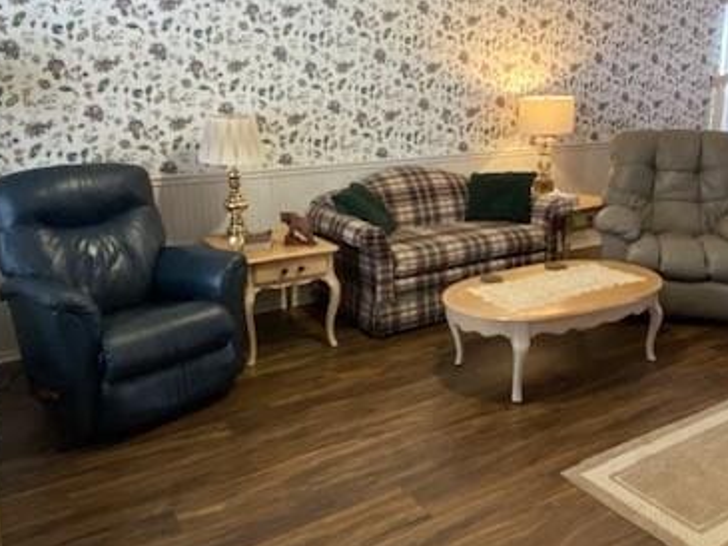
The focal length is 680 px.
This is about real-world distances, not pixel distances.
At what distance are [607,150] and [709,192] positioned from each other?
1652 mm

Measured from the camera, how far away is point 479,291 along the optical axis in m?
3.29

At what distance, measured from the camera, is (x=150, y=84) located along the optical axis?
3.82 metres

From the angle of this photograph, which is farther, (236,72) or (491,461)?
(236,72)

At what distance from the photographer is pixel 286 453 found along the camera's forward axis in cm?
285

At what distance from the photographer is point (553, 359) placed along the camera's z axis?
11.7 ft

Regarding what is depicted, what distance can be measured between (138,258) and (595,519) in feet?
7.66

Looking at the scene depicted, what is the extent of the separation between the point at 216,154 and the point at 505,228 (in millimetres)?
1866

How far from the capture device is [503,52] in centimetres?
493

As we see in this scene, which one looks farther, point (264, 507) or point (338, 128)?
point (338, 128)

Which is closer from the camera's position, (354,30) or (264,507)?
(264,507)

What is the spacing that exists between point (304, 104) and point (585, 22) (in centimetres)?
255

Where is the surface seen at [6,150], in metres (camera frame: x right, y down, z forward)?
(-1.81, -0.63, 3.60)

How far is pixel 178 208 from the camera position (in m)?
4.06

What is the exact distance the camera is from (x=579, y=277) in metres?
3.46

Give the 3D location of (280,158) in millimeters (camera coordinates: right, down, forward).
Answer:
(-515, -724, 4283)

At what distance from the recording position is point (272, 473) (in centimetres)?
272

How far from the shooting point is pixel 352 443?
2.90 m

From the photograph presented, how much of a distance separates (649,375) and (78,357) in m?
2.59

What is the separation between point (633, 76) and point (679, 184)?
1.84 meters

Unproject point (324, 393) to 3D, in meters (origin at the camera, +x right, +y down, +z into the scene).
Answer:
(-0.18, 0.57, 3.34)
